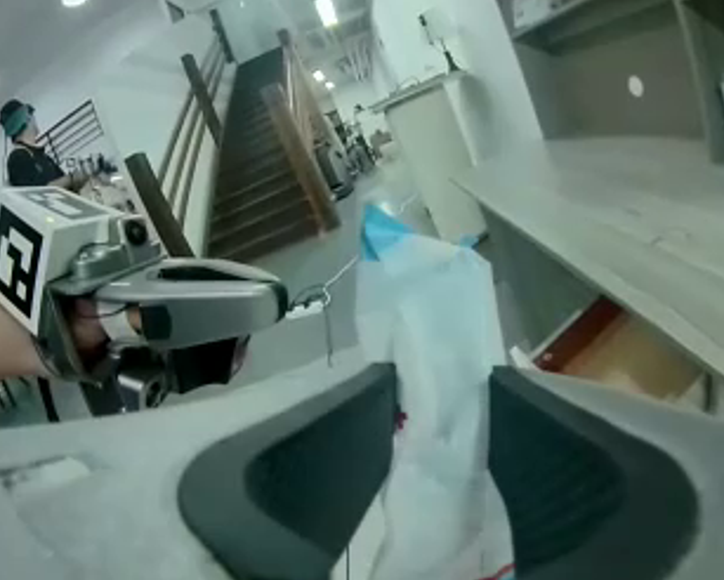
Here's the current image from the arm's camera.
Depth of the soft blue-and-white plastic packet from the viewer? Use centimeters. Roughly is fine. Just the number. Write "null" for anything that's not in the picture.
11
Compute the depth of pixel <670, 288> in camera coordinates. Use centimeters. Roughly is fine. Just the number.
27
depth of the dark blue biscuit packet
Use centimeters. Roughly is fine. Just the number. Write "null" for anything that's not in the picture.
null
